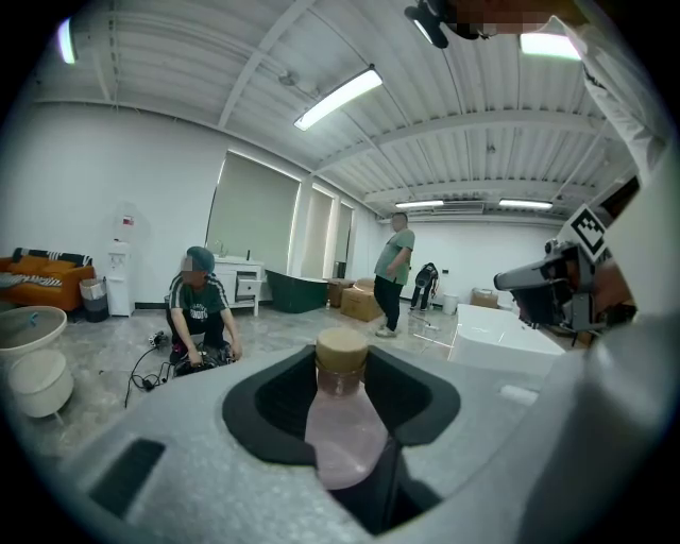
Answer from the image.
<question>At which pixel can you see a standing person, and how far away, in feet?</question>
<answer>x=393, y=271, 6.2 ft</answer>
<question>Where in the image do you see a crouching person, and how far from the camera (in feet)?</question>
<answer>x=198, y=313, 3.2 ft</answer>
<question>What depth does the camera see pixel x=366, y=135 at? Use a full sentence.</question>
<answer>The distance from the camera to pixel x=366, y=135 is 6.0 ft.</answer>
